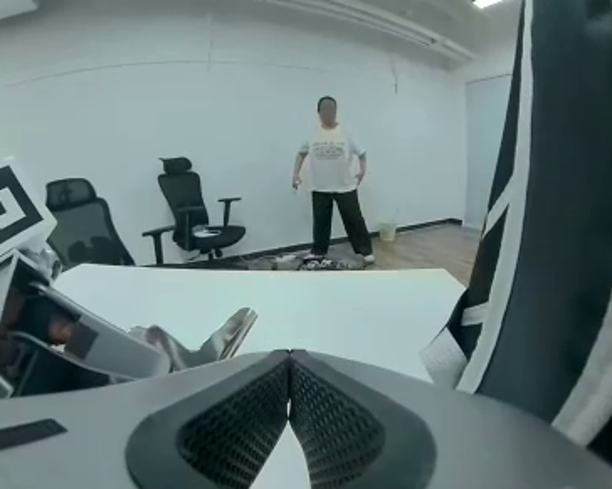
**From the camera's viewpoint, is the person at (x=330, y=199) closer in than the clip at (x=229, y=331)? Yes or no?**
No

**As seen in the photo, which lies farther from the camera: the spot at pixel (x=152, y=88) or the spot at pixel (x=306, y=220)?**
The spot at pixel (x=306, y=220) is the more distant one.

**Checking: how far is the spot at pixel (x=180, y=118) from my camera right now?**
I'd say 2.17 meters.

